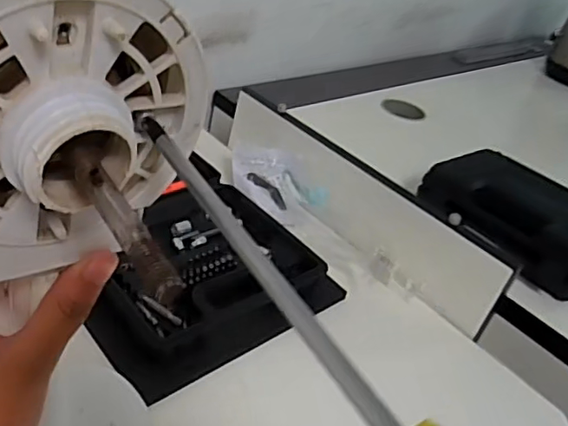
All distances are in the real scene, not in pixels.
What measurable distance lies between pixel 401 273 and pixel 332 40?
0.63 metres

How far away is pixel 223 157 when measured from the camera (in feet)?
2.46

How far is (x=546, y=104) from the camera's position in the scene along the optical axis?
1404 millimetres

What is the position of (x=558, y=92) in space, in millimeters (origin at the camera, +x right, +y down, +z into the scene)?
(617, -280, 1382)

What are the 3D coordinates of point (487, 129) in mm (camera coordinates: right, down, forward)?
(506, -216, 1519)

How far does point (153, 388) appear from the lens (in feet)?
1.45

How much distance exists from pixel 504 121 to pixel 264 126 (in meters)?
0.96

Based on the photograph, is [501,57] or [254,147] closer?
[254,147]

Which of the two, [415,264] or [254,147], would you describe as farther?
[254,147]

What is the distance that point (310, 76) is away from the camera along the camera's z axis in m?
1.13

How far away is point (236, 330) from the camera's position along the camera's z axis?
50.8 centimetres

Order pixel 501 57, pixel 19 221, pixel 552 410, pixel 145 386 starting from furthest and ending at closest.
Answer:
pixel 501 57 > pixel 552 410 > pixel 145 386 > pixel 19 221

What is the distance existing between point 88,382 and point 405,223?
0.36 metres

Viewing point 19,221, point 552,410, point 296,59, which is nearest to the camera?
point 19,221

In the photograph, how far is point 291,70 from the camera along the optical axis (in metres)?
1.12

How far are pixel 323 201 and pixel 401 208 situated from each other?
8.2 centimetres

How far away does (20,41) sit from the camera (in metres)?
0.14

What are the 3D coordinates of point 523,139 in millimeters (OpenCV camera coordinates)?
(566, -183, 1458)

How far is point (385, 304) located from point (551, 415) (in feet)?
0.56

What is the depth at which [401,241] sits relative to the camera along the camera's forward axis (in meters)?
0.63

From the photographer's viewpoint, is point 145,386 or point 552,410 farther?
point 552,410

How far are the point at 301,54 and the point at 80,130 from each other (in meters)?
1.02

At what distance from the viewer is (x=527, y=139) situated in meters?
1.45
